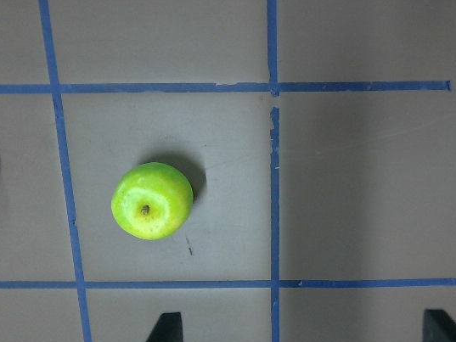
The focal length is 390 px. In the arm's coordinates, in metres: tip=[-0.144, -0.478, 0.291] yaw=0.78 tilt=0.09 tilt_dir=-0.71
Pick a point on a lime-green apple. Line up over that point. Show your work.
Lime-green apple: at (151, 203)
Going straight down, the gripper lands at: (280, 175)
Gap right in the picture ≈ -0.131 m
Gap up in the picture ≈ -0.014 m
Picture right, in the arm's axes = (cos(yaw), sin(yaw)) = (cos(0.78), sin(0.78)) = (0.711, 0.703)
Picture up, in the arm's axes = (-sin(yaw), cos(yaw)) = (-0.703, 0.711)
Move = gap right * picture right + gap up * picture up = -0.131 * (0.711, 0.703) + (-0.014) * (-0.703, 0.711) = (-0.083, -0.102) m
New position = tip + move = (-0.144, -0.478) + (-0.083, -0.102) = (-0.227, -0.580) m
Length of the move = sqrt((-0.083)^2 + (-0.102)^2) = 0.132 m
Lined up before moving (within 0.02 m)? 0.132 >= 0.02, so no
